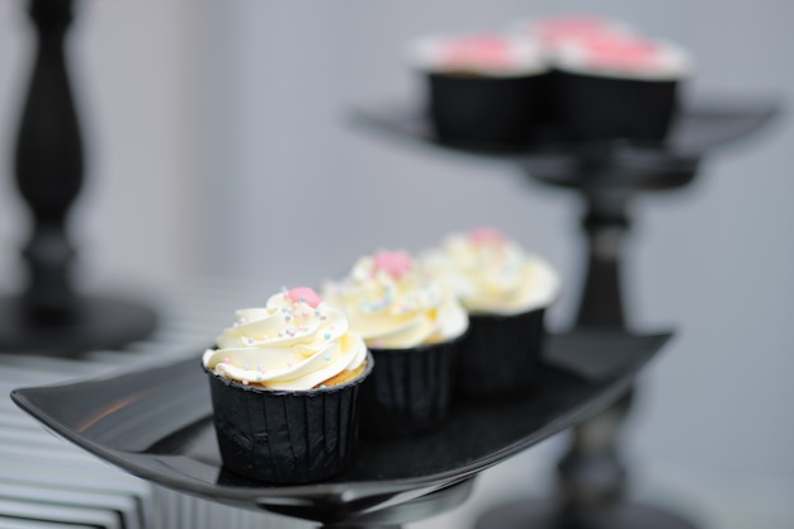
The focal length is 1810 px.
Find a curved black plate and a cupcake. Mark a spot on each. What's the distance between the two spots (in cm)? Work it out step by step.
Curved black plate: at (377, 473), depth ~ 74.9 cm
Cupcake: at (288, 390), depth ~ 72.7 cm
Gap in the image plane ~ 5.1 cm
Depth gap = 74.9 - 72.7 = 2.2 cm
Straight-line distance = sqrt(gap in the image plane**2 + depth gap**2) = sqrt(5.1**2 + 2.2**2) = 5.6 cm
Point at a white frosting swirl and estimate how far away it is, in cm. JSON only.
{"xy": [287, 344], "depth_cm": 74.3}
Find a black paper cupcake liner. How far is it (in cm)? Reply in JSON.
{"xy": [286, 429], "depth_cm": 72.7}
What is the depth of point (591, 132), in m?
1.023
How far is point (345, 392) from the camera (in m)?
0.736
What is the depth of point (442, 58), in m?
1.096
